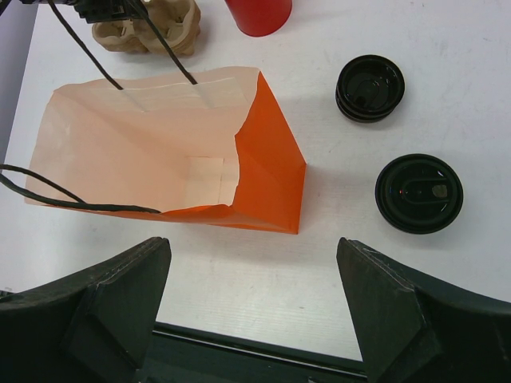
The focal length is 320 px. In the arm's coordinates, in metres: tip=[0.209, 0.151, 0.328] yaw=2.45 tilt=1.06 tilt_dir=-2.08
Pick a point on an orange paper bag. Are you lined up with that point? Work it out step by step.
Orange paper bag: pixel (204, 152)
Going straight down, the gripper lands at: (318, 237)
Gap right in the image ≈ -0.166 m
Gap up in the image ≈ 0.131 m
Image right, in the arm's axes = (cos(yaw), sin(yaw)) = (cos(2.45), sin(2.45)) = (-0.770, 0.638)
Image up, in the arm's axes = (-sin(yaw), cos(yaw)) = (-0.638, -0.770)
Move = gap right × image right + gap up × image up = -0.166 × (-0.770, 0.638) + 0.131 × (-0.638, -0.770) = (0.044, -0.207) m
Target = tip + move = (0.209, 0.151) + (0.044, -0.207) = (0.253, -0.056) m
Distance to move = √(0.044² + (-0.207)²) = 0.212 m
Lined up (within 0.02 m)? 0.212 ≥ 0.02, so no
